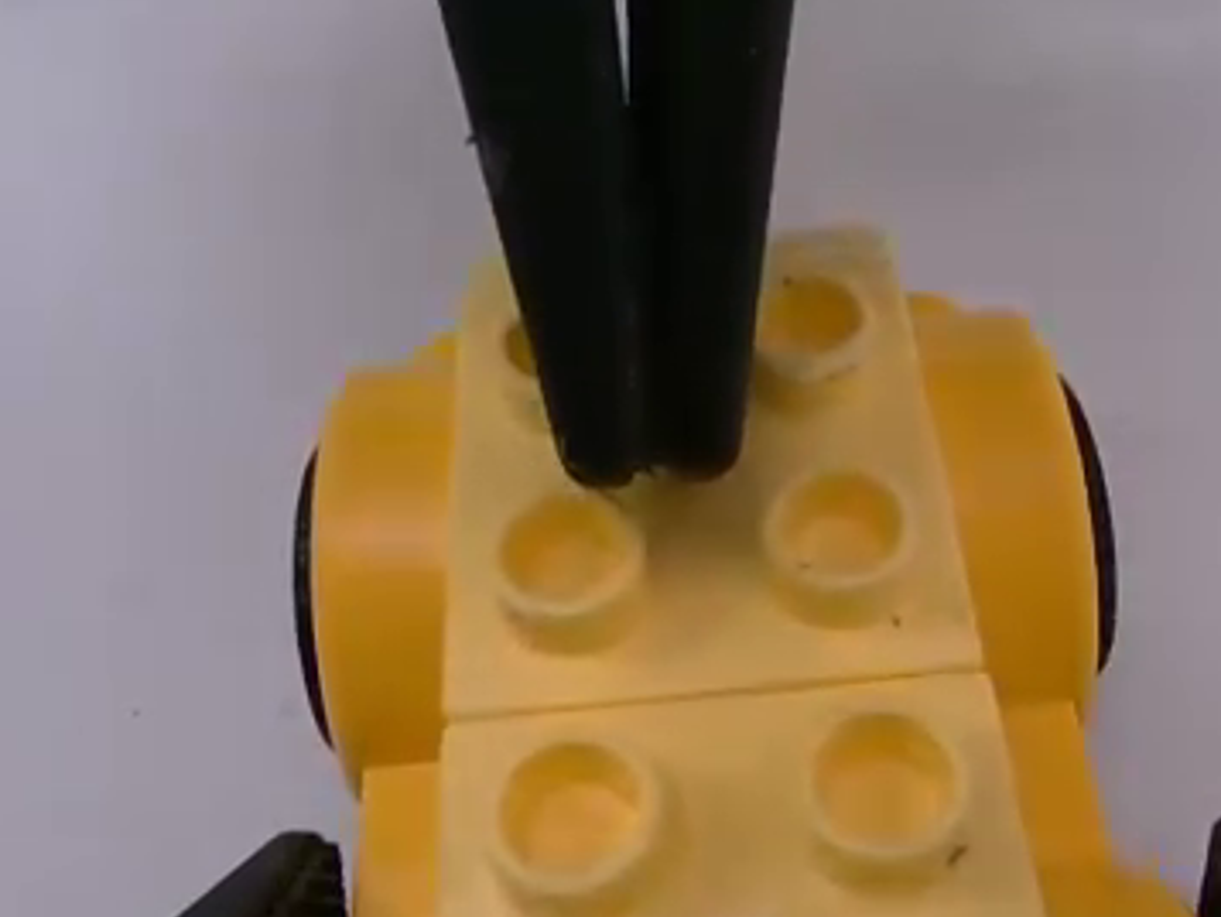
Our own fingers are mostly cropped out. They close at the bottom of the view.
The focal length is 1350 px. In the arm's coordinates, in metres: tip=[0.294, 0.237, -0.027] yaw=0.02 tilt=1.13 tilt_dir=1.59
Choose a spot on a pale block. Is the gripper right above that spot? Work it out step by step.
Pale block: at (706, 600)
Where the gripper would land: (769, 908)
Error right in the image ≈ -0.004 m
Error up in the image ≈ 0.009 m
Image right, in the arm's axes = (cos(yaw), sin(yaw)) = (cos(0.02), sin(0.02)) = (1.000, 0.020)
Image up, in the arm's axes = (-sin(yaw), cos(yaw)) = (-0.020, 1.000)
Move = error right × image right + error up × image up = -0.004 × (1.000, 0.020) + 0.009 × (-0.020, 1.000) = (-0.004, 0.009) m
New position = tip + move = (0.294, 0.237) + (-0.004, 0.009) = (0.290, 0.246) m
Length of the move = √((-0.004)² + 0.009²) = 0.010 m
Lined up (within 0.02 m)? 0.010 < 0.02, so yes
